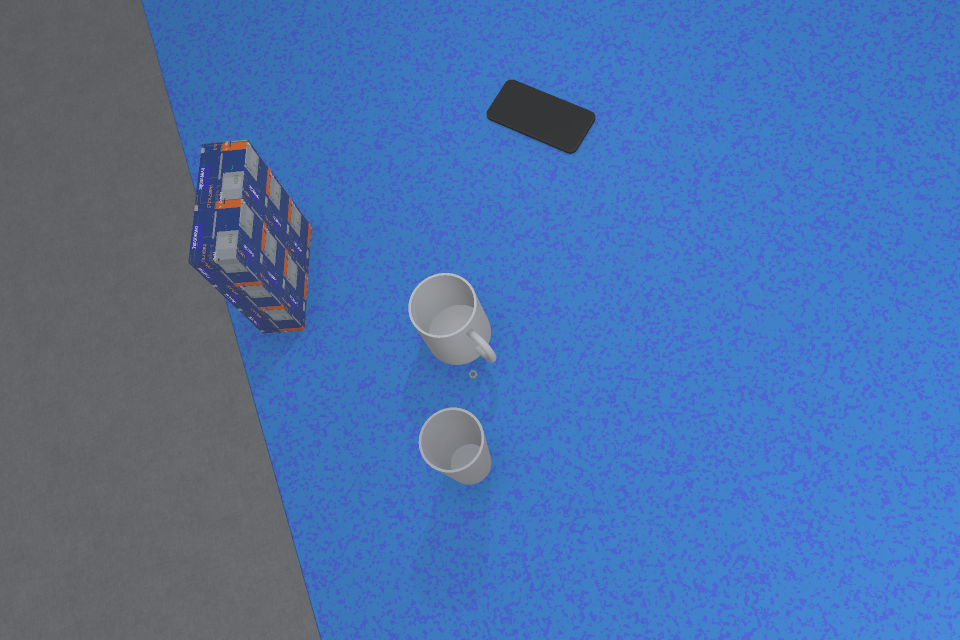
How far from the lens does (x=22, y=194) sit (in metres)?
2.734

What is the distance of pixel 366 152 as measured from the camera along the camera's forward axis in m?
1.500

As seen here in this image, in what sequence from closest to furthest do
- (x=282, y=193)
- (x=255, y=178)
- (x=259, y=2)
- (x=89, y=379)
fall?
1. (x=255, y=178)
2. (x=282, y=193)
3. (x=259, y=2)
4. (x=89, y=379)

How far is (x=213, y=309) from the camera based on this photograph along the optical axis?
2506 mm

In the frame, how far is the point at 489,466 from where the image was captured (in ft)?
4.218

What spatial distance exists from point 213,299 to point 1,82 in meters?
0.972

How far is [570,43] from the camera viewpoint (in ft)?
4.936

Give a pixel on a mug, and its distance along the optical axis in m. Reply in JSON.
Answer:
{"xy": [448, 314], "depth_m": 1.381}

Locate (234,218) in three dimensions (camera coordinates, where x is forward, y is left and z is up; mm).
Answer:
(1222, 283, 117)

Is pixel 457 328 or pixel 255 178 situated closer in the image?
pixel 255 178

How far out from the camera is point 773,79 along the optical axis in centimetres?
142.4

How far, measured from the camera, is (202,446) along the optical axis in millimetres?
2382

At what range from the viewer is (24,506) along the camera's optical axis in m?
2.408

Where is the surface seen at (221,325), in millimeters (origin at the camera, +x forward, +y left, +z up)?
(2486, 607, -13)

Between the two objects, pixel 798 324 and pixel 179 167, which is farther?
pixel 179 167

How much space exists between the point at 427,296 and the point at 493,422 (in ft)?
0.583

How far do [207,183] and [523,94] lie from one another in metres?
0.472

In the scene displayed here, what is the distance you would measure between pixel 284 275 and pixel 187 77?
0.447 meters

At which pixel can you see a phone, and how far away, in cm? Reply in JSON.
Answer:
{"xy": [541, 116], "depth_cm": 146.0}
